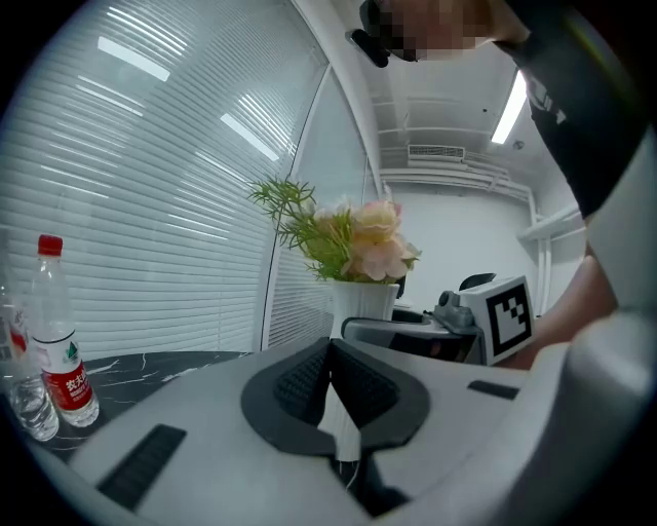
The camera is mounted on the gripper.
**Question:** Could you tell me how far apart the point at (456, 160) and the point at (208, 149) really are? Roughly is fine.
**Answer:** about 307 cm

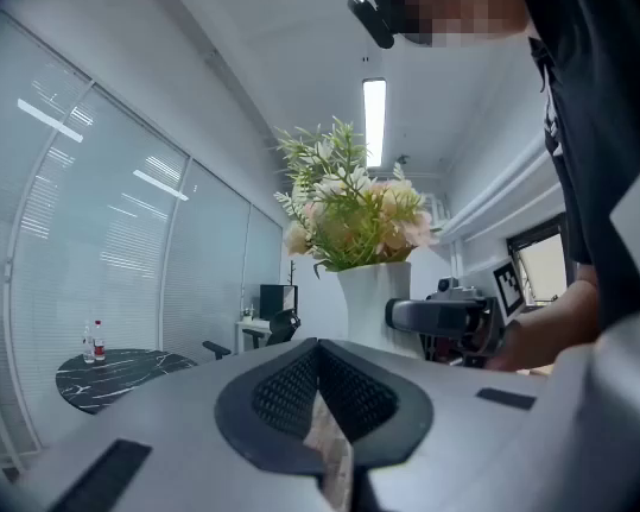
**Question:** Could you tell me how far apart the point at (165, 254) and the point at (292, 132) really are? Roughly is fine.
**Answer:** about 242 cm

